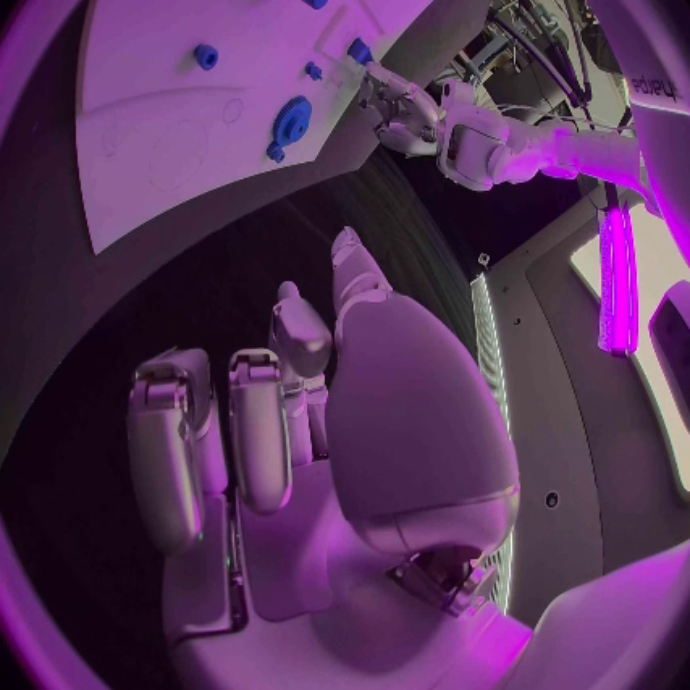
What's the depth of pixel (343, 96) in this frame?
254 mm
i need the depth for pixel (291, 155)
298 mm
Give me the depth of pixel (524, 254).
1928 mm
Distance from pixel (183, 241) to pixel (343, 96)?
297 mm
